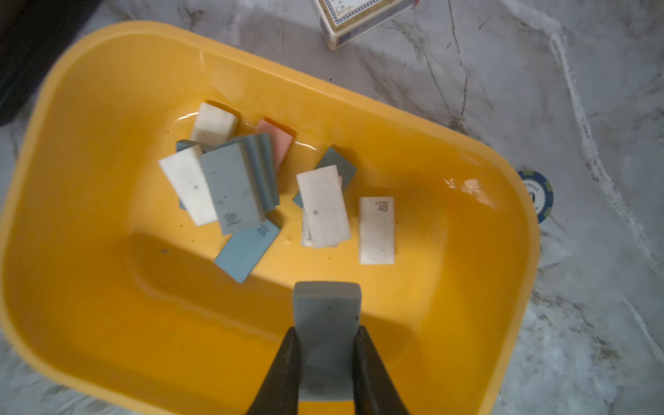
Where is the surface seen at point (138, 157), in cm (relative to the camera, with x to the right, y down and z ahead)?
(-12.7, -3.0, 15.7)

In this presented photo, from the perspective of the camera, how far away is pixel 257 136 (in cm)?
14.4

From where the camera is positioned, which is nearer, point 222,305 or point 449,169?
point 449,169

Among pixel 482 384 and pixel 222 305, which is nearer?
pixel 482 384

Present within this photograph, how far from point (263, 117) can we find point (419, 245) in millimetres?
139

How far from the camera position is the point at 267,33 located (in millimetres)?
171

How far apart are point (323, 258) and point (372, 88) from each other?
0.122 m

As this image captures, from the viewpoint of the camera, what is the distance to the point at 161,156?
0.167m

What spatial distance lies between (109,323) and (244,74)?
0.152 meters

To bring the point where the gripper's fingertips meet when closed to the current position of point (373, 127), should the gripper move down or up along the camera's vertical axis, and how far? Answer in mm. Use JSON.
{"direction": "up", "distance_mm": 89}

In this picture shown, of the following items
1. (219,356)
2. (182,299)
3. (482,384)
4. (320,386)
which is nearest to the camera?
(320,386)

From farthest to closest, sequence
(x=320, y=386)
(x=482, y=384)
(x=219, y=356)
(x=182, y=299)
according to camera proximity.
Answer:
(x=182, y=299)
(x=219, y=356)
(x=482, y=384)
(x=320, y=386)

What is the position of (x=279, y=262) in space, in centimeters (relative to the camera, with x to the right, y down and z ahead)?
(-3.5, 3.8, 17.0)

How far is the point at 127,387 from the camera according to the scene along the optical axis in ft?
0.362

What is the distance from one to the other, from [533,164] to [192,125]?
0.830ft

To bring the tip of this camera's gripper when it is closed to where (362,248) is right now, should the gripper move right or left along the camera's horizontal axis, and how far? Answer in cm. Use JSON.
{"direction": "right", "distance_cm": 2.3}

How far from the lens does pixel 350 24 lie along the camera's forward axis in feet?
0.505

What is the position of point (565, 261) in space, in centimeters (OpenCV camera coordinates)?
(18.1, 3.9, 17.7)

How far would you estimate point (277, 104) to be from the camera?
13.8 centimetres

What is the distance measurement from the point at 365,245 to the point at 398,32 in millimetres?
147

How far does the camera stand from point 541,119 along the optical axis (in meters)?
0.175

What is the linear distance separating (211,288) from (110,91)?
12.5 centimetres

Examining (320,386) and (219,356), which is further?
(219,356)

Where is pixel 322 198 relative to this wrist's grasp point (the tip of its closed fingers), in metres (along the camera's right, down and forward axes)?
(-0.004, -0.055, 0.044)

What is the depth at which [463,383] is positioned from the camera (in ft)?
0.407

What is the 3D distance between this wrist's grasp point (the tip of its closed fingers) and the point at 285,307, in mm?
83

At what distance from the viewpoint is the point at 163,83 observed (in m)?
0.138
